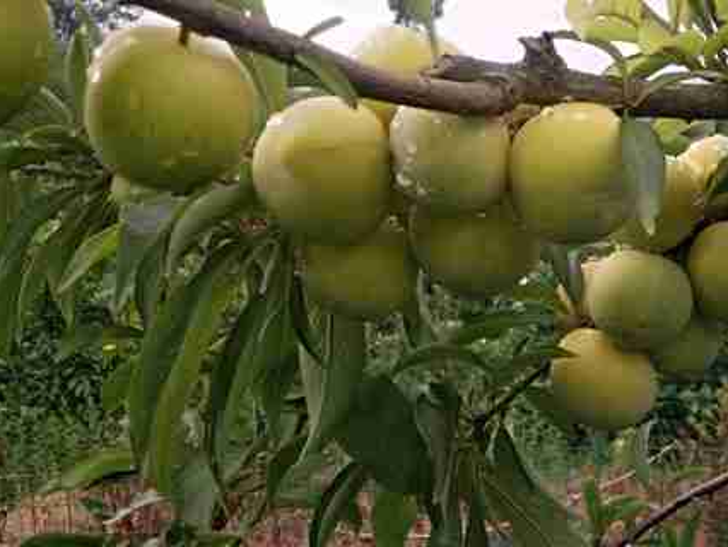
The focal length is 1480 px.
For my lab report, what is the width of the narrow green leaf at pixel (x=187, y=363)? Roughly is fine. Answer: around 0.02 meters
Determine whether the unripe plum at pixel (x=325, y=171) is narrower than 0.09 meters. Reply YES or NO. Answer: YES
